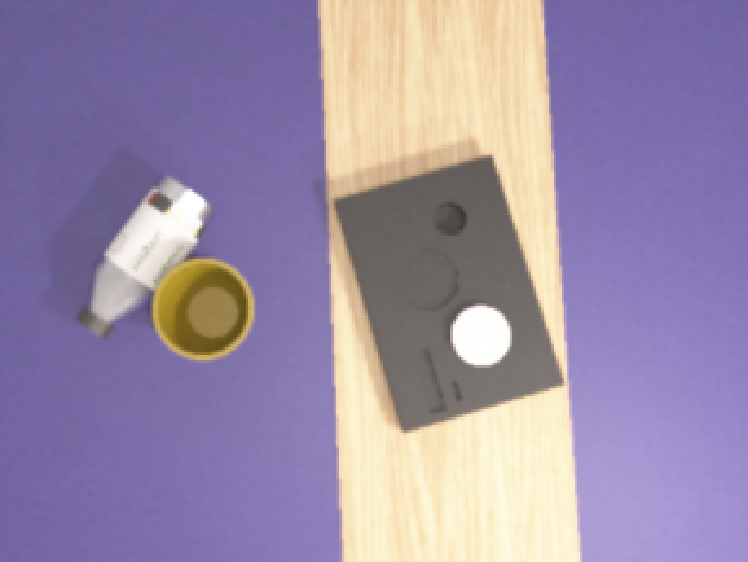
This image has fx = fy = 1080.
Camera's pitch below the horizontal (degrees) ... 85 degrees
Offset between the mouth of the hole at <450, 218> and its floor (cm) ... 2.1 centimetres
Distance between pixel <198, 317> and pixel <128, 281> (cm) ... 8.0 centimetres
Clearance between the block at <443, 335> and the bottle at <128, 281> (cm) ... 10.1 centimetres
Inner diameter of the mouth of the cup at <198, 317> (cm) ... 7.3 centimetres
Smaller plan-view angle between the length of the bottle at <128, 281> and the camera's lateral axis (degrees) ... 55 degrees
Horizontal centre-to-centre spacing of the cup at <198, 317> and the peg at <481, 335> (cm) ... 22.8 centimetres
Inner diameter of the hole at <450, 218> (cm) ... 2.9 centimetres
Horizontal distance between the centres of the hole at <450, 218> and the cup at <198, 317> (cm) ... 21.9 centimetres
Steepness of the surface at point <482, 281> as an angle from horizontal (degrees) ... 0 degrees
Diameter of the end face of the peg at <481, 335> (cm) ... 4.8 centimetres
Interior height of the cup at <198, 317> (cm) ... 8.4 centimetres
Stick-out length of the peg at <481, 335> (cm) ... 1.1 centimetres
